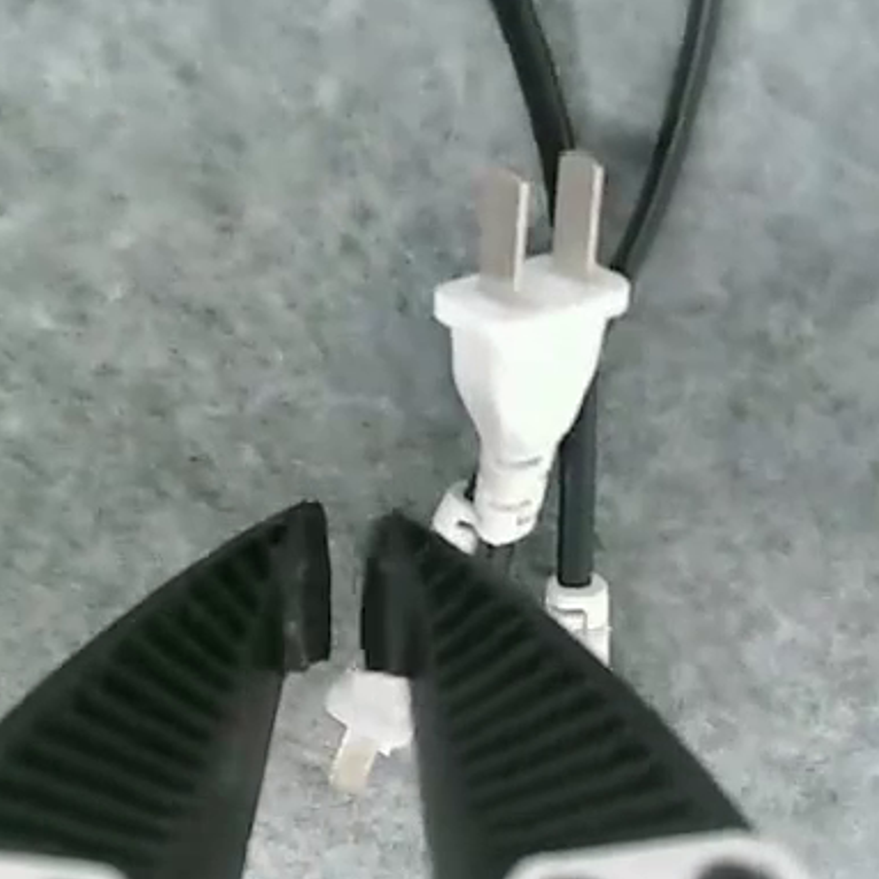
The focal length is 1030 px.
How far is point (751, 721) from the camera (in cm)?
18.3
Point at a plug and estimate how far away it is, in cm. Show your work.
Pixel: (526, 317)
Endpoints: (435, 305), (593, 373)
Span in the image = √((593 − 435)² + (373 − 305)²) = 172 px
Real span ≈ 2.3 cm
Distance = focal length × real span ÷ span in the image = 1030 × 2.3 ÷ 172 = 13.8 cm
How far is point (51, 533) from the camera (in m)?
0.169
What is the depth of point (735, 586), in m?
0.171
